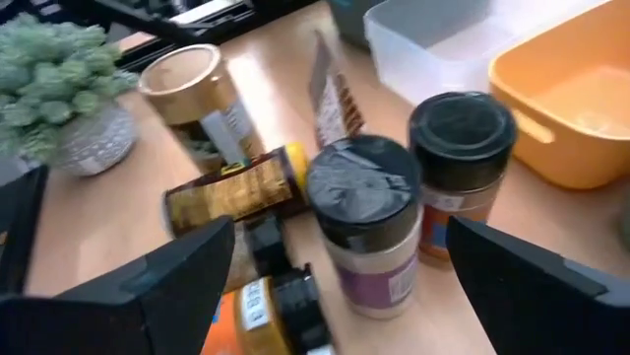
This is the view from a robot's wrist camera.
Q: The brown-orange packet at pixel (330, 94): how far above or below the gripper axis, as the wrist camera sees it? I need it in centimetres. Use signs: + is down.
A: -3.7
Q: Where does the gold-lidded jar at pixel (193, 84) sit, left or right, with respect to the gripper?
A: left
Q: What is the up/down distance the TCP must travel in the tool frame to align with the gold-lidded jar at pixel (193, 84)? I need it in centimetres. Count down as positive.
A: -4.1
